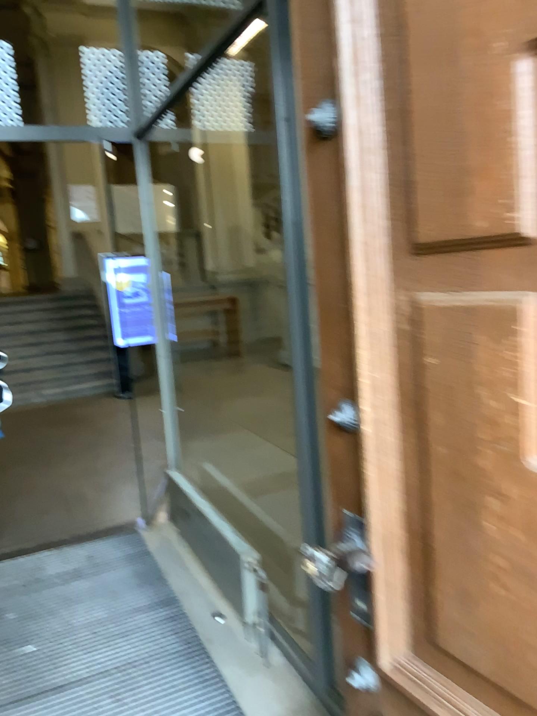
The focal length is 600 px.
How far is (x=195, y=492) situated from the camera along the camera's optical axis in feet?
10.3

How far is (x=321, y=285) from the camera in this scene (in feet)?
3.64

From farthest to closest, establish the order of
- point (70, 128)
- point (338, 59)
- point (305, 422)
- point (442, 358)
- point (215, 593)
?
point (70, 128) > point (215, 593) > point (305, 422) > point (338, 59) > point (442, 358)

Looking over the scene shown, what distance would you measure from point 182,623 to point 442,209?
7.64 ft

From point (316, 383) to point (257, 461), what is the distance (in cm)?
319

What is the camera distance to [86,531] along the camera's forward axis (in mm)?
3656

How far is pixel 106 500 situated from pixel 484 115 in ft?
12.7

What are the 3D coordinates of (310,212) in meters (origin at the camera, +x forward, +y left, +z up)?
(1.15, -0.08, 0.28)

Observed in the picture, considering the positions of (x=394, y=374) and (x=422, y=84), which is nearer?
(x=422, y=84)

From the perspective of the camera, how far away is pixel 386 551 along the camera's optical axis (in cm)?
106

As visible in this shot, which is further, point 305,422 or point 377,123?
point 305,422

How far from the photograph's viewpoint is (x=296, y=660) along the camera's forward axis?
89.4 inches

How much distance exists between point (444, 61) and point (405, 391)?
48cm

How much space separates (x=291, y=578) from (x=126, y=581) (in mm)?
973

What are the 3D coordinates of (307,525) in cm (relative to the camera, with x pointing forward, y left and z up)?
(193, -12, -55)

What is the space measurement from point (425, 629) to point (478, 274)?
61cm

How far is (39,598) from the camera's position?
115 inches

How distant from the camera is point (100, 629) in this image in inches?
103

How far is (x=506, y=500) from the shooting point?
815 mm

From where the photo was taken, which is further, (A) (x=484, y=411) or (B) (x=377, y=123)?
(B) (x=377, y=123)

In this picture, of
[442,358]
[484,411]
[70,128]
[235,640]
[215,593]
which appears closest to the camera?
[484,411]

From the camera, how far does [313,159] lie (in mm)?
1083

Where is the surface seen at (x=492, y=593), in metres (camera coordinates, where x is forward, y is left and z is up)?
(0.86, -0.32, -0.34)
